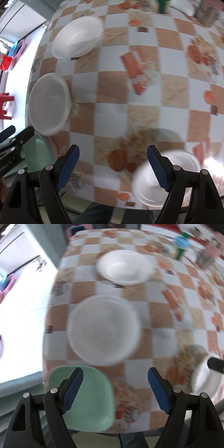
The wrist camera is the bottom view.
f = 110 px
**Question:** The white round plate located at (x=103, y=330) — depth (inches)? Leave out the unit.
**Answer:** 9.4

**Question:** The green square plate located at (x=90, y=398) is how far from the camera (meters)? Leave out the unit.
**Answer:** 0.198

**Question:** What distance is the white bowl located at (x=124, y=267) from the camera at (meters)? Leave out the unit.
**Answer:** 0.255

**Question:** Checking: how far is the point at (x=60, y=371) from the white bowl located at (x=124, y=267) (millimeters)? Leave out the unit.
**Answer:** 312

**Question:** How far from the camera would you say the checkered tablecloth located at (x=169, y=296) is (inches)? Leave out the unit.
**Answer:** 10.1

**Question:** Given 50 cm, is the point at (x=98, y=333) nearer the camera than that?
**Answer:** yes

